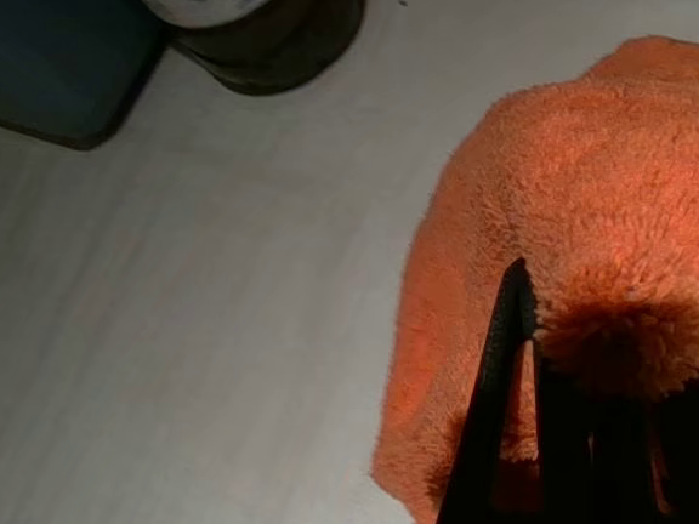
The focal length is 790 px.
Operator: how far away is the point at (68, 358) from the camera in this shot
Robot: I'd say 27.0 cm.
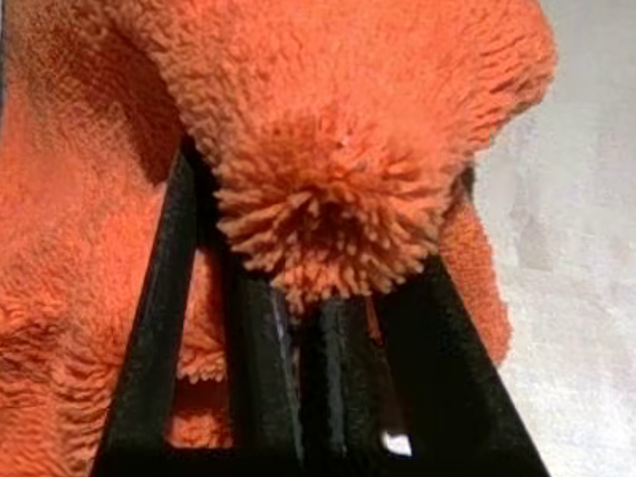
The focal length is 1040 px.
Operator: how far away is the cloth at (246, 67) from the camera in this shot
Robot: I'd say 10.5 cm.
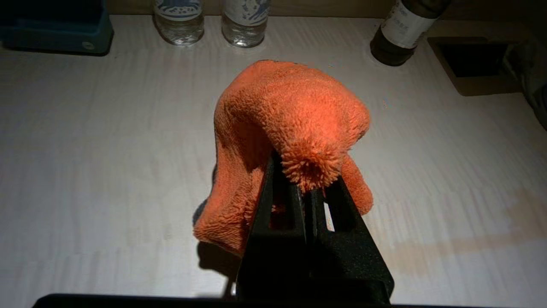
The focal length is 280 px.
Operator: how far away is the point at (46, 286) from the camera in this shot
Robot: I'd say 24.3 cm.
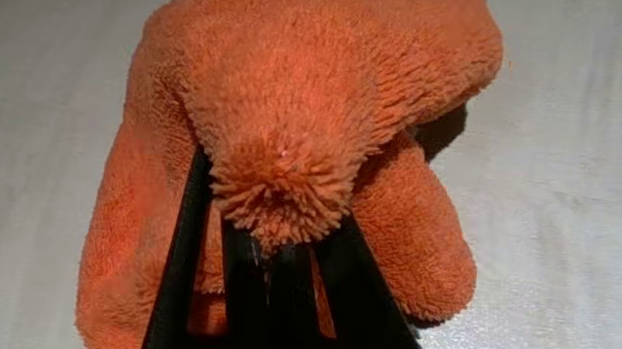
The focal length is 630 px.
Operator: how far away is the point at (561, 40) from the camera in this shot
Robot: I'd say 21.0 cm.
